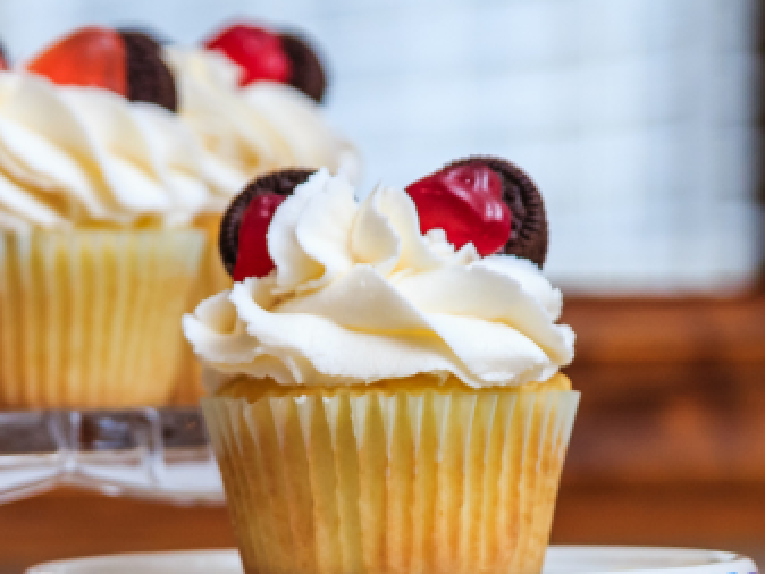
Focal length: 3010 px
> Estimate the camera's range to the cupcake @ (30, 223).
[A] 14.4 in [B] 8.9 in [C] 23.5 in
[C]
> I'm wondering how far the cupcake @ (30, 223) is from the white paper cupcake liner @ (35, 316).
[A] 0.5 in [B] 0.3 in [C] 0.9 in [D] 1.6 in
[C]
